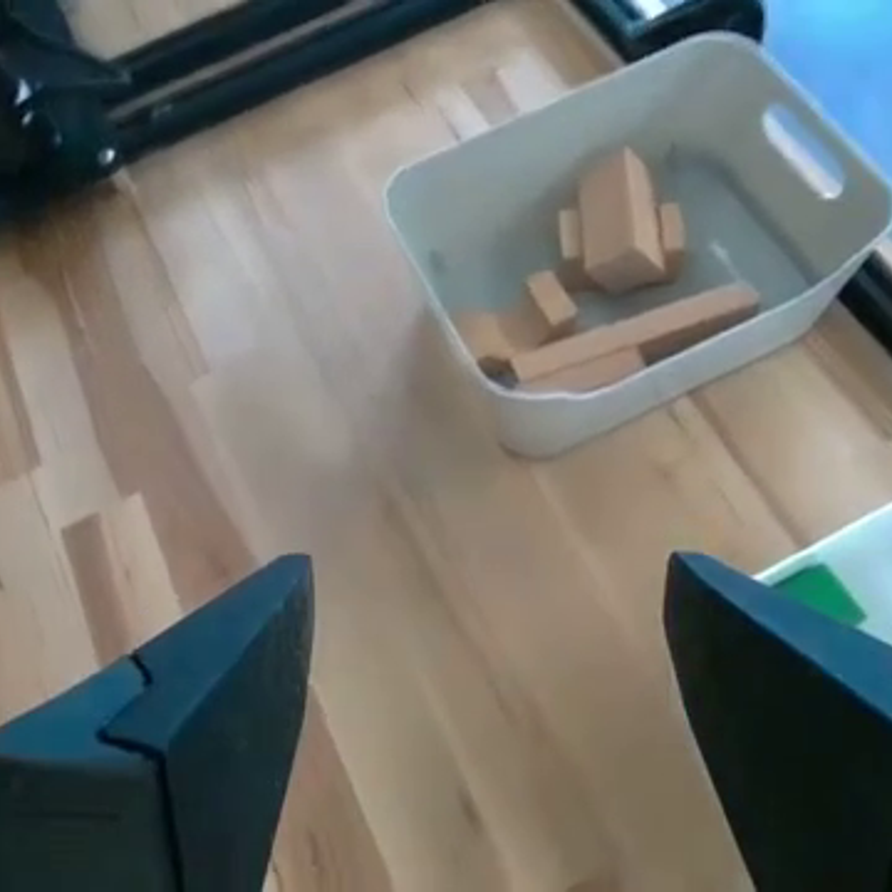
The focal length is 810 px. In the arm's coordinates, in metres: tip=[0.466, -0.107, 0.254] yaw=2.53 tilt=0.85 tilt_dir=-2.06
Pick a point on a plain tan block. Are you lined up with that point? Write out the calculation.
Plain tan block: pixel (568, 221)
Spot straight below the gripper: (539, 777)
Offset right in the picture: about 0.034 m
Offset up in the picture: about 0.260 m
Picture right, in the arm's axes = (cos(yaw), sin(yaw)) = (cos(2.53), sin(2.53)) = (-0.819, 0.574)
Picture up, in the arm's axes = (-sin(yaw), cos(yaw)) = (-0.574, -0.819)
Move = offset right * picture right + offset up * picture up = 0.034 * (-0.819, 0.574) + 0.260 * (-0.574, -0.819) = (-0.177, -0.193) m
Target = tip + move = (0.466, -0.107) + (-0.177, -0.193) = (0.289, -0.300) m
Length of the move = sqrt((-0.177)^2 + (-0.193)^2) = 0.262 m
Lined up (within 0.02 m)? 0.262 >= 0.02, so no
